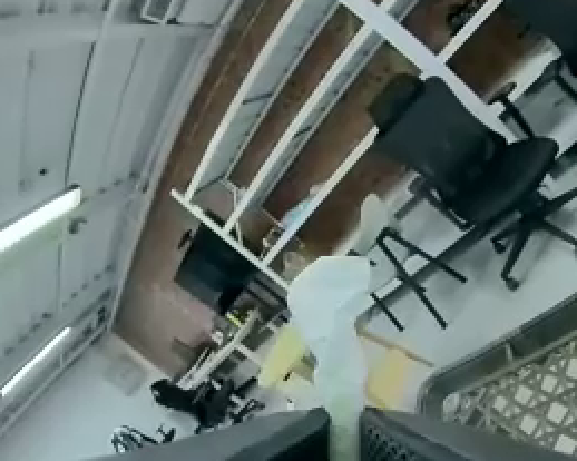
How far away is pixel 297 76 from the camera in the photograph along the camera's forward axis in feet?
8.574

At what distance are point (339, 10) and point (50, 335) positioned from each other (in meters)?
5.213

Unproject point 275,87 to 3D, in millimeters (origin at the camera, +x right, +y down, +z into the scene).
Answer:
(-129, -1152, 2659)

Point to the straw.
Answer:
[339, 444]

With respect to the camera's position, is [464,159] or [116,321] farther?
[116,321]

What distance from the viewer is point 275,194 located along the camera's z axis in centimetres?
319.8

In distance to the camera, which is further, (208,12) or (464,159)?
(208,12)

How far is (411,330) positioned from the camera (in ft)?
6.504

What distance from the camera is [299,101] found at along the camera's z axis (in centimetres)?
270.0

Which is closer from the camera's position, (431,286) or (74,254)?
(431,286)

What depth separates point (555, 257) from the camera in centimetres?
123.3

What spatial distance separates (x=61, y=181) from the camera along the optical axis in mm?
2849

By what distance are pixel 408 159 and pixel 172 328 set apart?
4634 millimetres

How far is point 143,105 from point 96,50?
1.174 m

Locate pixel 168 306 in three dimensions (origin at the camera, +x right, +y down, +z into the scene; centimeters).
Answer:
(-179.1, 109.4, 488.7)

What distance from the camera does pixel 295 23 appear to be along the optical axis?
1.971 meters

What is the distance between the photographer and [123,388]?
208.83 inches

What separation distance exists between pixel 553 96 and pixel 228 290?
339.3 centimetres
